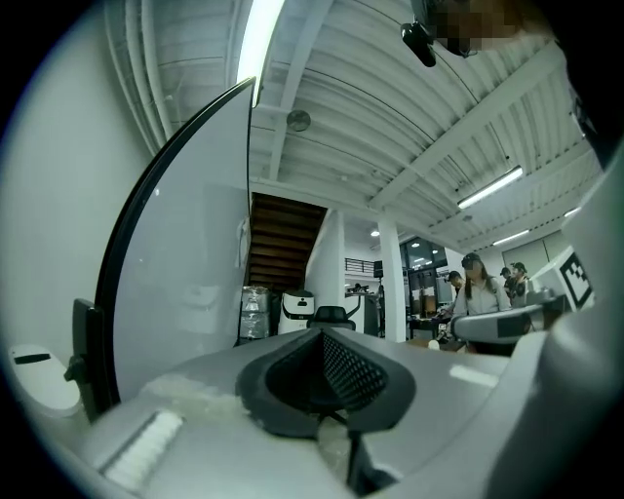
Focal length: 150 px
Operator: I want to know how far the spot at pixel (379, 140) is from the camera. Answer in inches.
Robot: Its depth is about 53.5 in.
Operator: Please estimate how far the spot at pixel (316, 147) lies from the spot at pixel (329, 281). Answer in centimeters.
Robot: Close to 181.1 cm.
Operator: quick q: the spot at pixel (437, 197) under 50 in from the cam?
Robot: Nope.
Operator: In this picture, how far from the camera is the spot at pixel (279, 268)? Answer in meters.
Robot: About 3.101 m.
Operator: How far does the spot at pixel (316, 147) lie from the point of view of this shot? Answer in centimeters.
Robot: The spot at pixel (316, 147) sits about 151.6 cm away.
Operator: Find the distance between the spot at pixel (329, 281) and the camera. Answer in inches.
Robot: Around 86.1 in.
